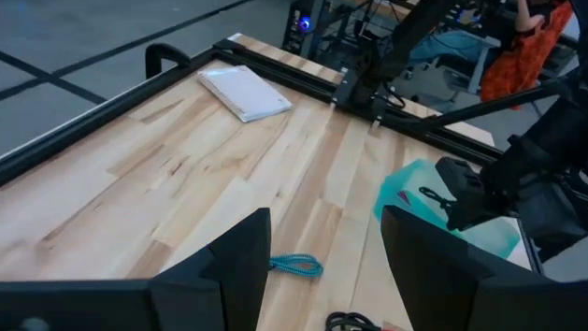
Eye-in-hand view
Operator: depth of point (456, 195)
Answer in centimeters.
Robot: 33.1 centimeters
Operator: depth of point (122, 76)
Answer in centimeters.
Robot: 208.1 centimeters
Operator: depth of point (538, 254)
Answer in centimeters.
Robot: 51.0 centimeters
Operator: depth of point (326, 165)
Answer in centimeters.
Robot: 55.2 centimeters
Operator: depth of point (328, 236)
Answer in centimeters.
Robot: 43.7 centimeters
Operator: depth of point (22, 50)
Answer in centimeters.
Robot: 203.5 centimeters
